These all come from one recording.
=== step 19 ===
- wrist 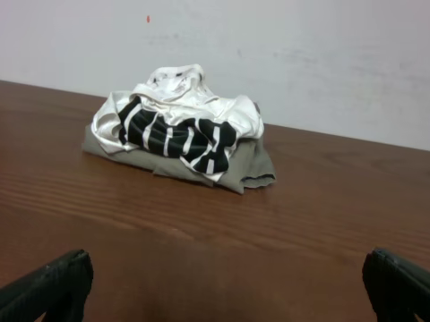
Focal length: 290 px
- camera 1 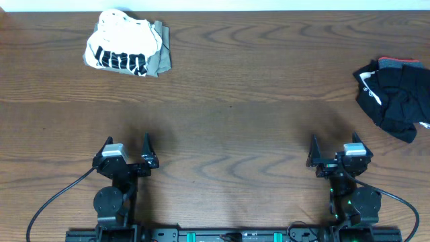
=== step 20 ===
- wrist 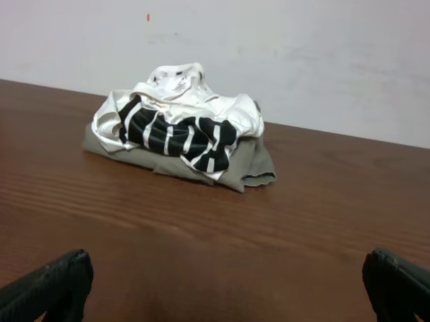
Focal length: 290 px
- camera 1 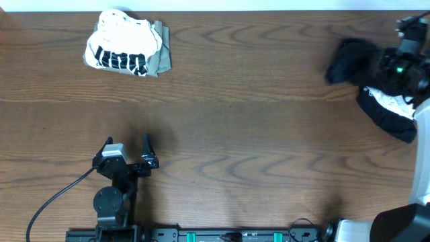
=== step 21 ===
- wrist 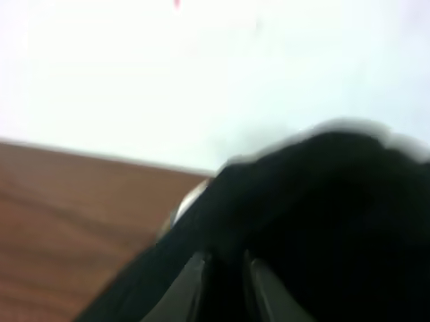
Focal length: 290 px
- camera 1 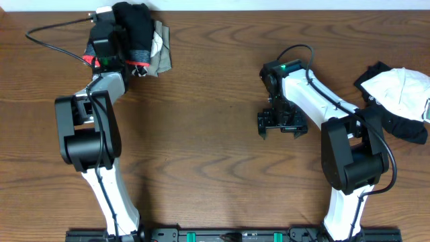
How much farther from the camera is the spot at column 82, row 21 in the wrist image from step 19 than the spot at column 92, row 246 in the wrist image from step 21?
29.4 centimeters

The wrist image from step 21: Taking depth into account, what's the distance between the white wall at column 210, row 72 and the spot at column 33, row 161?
About 27.4 centimeters

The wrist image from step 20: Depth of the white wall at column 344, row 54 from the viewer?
About 52.8 centimeters

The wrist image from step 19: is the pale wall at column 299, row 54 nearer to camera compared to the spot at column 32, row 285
No

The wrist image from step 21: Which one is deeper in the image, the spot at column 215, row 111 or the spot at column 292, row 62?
The spot at column 215, row 111

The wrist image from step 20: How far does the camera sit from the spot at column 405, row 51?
About 51.5 centimeters

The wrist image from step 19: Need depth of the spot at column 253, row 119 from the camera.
About 40.5 centimeters

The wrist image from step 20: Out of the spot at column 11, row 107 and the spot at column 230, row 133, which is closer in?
The spot at column 230, row 133

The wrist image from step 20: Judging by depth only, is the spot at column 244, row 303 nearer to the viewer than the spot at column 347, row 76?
Yes

